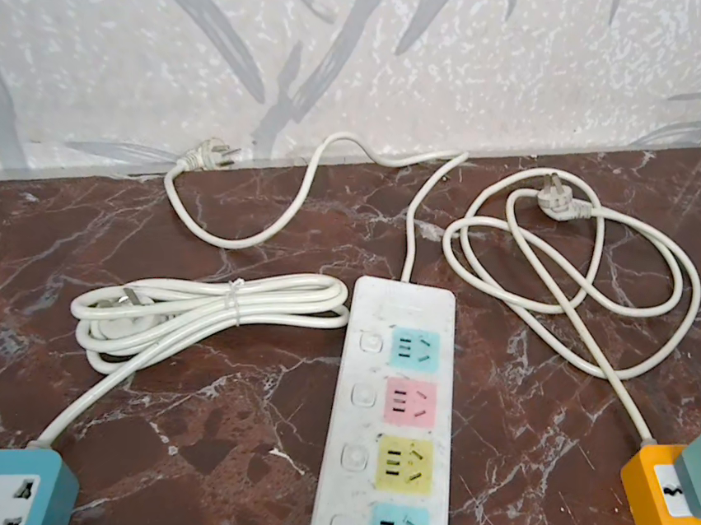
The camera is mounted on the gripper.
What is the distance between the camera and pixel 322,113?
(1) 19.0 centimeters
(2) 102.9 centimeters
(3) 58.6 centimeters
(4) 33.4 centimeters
(3)
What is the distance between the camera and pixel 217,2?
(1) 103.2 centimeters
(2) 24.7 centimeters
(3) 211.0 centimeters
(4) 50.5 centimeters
(4)
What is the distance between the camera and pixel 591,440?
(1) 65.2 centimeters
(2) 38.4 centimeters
(2)
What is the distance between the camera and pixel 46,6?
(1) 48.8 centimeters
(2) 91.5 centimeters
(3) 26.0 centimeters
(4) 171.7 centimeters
(1)
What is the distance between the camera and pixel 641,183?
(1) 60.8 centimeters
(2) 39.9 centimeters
(1)
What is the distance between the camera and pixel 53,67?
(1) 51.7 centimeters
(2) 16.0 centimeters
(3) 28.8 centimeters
(1)
